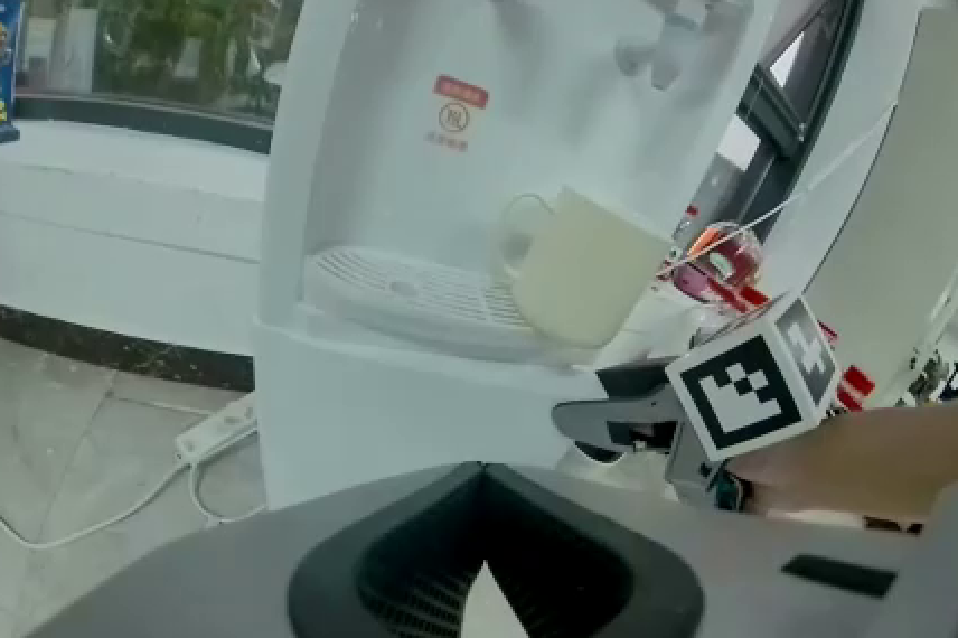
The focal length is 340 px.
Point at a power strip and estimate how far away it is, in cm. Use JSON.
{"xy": [229, 426], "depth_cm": 45.9}
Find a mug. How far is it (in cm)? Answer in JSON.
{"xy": [587, 265], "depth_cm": 19.7}
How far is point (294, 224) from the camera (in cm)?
18.3
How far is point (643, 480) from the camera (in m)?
0.72
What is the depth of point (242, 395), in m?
0.55
